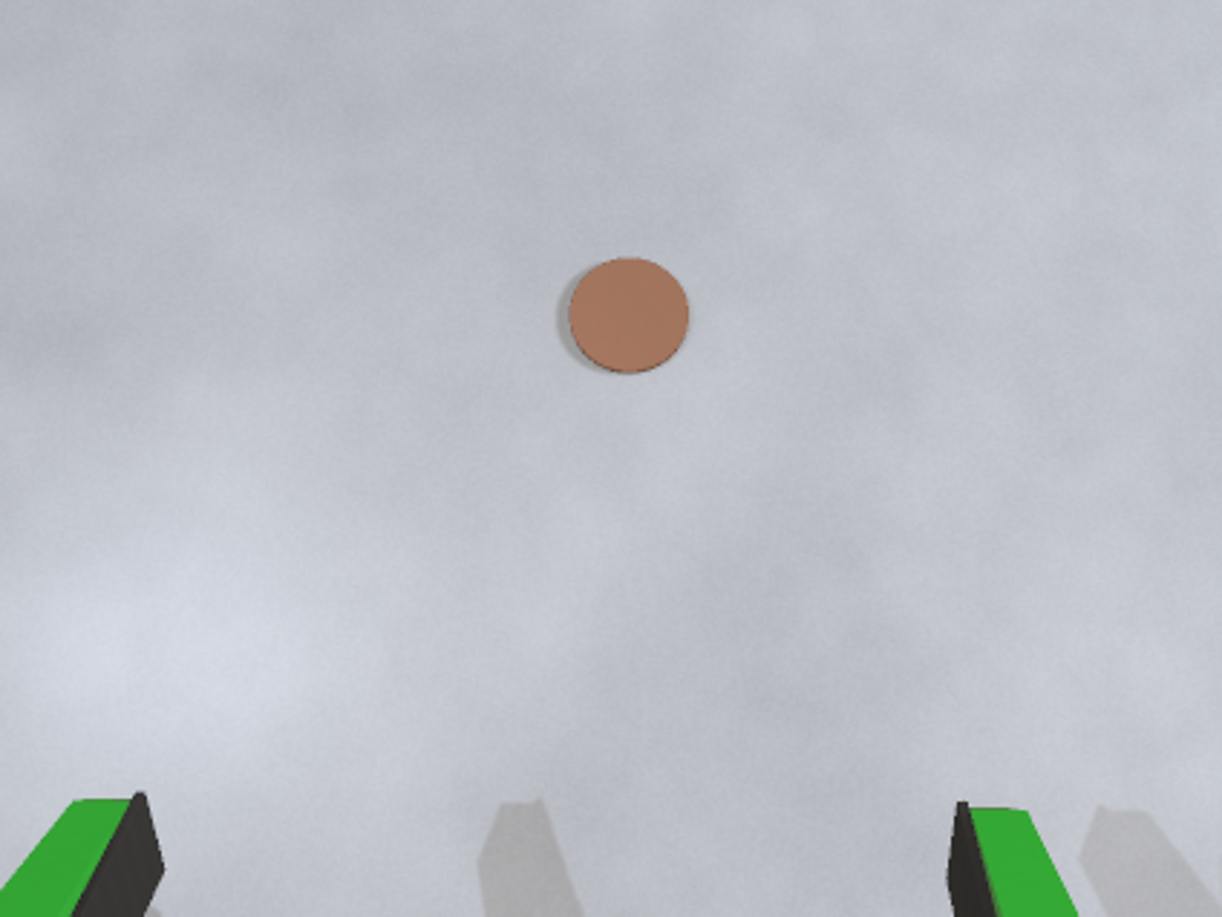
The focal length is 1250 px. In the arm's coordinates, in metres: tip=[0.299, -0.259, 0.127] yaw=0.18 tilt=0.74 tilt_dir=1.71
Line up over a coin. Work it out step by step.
Coin: pixel (629, 315)
Spot straight below the gripper: (585, 789)
Gap right in the picture ≈ 0.005 m
Gap up in the picture ≈ 0.084 m
Picture right, in the arm's axes = (cos(yaw), sin(yaw)) = (cos(0.18), sin(0.18)) = (0.984, 0.179)
Picture up, in the arm's axes = (-sin(yaw), cos(yaw)) = (-0.179, 0.984)
Move = gap right · picture right + gap up · picture up = 0.005 · (0.984, 0.179) + 0.084 · (-0.179, 0.984) = (-0.010, 0.084) m
New position = tip + move = (0.299, -0.259) + (-0.010, 0.084) = (0.289, -0.175) m
Length of the move = √((-0.010)² + 0.084²) = 0.085 m
Already lined up (within 0.02 m)? 0.085 ≥ 0.02, so no
